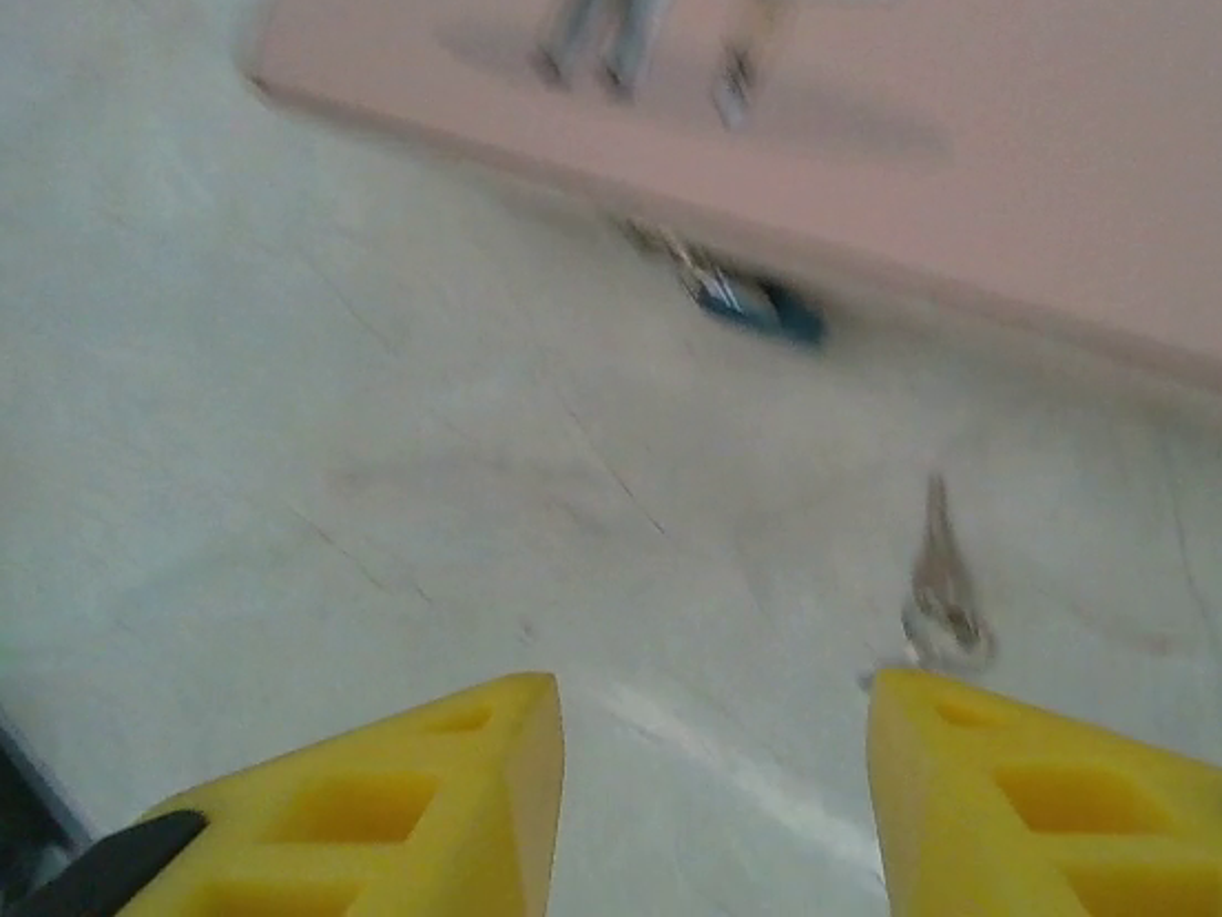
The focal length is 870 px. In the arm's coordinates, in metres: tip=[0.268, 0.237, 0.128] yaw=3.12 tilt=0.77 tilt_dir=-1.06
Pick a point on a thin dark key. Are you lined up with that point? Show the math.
Thin dark key: pixel (946, 585)
Spot straight below the gripper: (937, 628)
Gap right in the image ≈ 0.003 m
Gap up in the image ≈ 0.010 m
Image right, in the arm's axes = (cos(yaw), sin(yaw)) = (cos(3.12), sin(3.12)) = (-1.000, 0.022)
Image up, in the arm's axes = (-sin(yaw), cos(yaw)) = (-0.022, -1.000)
Move = gap right · image right + gap up · image up = 0.003 · (-1.000, 0.022) + 0.010 · (-0.022, -1.000) = (-0.003, -0.010) m
Target = tip + move = (0.268, 0.237) + (-0.003, -0.010) = (0.265, 0.227) m
Length of the move = √((-0.003)² + (-0.010)²) = 0.010 m
Lined up (within 0.02 m)? 0.010 < 0.02, so yes
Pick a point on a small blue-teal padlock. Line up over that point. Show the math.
Small blue-teal padlock: pixel (758, 304)
Spot straight below the gripper: (937, 628)
Gap right in the image ≈ -0.023 m
Gap up in the image ≈ 0.068 m
Image right, in the arm's axes = (cos(yaw), sin(yaw)) = (cos(3.12), sin(3.12)) = (-1.000, 0.022)
Image up, in the arm's axes = (-sin(yaw), cos(yaw)) = (-0.022, -1.000)
Move = gap right · image right + gap up · image up = -0.023 · (-1.000, 0.022) + 0.068 · (-0.022, -1.000) = (0.022, -0.069) m
Target = tip + move = (0.268, 0.237) + (0.022, -0.069) = (0.290, 0.168) m
Length of the move = √(0.022² + (-0.069)²) = 0.072 m
Lined up before the move (within 0.02 m)? 0.072 ≥ 0.02, so no
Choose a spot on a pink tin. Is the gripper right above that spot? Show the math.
Pink tin: pixel (1152, 120)
Spot straight below the gripper: (937, 628)
Gap right in the image ≈ 0.048 m
Gap up in the image ≈ 0.070 m
Image right, in the arm's axes = (cos(yaw), sin(yaw)) = (cos(3.12), sin(3.12)) = (-1.000, 0.022)
Image up, in the arm's axes = (-sin(yaw), cos(yaw)) = (-0.022, -1.000)
Move = gap right · image right + gap up · image up = 0.048 · (-1.000, 0.022) + 0.070 · (-0.022, -1.000) = (-0.050, -0.069) m
Target = tip + move = (0.268, 0.237) + (-0.050, -0.069) = (0.218, 0.168) m
Length of the move = √((-0.050)² + (-0.069)²) = 0.085 m
Lined up (within 0.02 m)? 0.085 ≥ 0.02, so no
